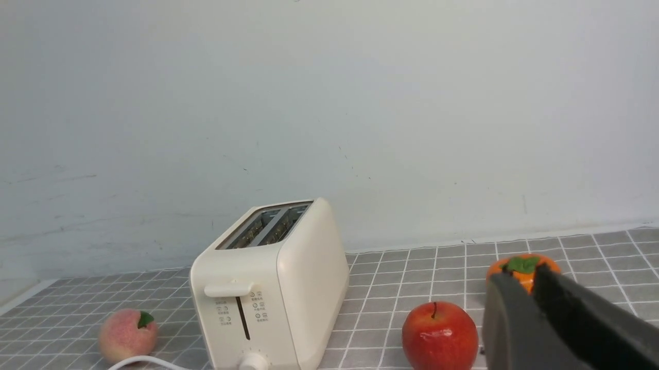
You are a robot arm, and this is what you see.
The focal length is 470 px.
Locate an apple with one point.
[439, 334]
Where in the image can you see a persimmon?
[522, 266]
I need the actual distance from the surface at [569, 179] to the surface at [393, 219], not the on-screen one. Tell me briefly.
distance from the surface at [569, 179] to the surface at [393, 219] is roughly 0.296 m
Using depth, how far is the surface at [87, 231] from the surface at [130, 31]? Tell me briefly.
Going straight from the surface at [87, 231] to the surface at [130, 31] covers 0.463 m.
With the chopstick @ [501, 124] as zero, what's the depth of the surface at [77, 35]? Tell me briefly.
This photo doesn't show any chopstick.
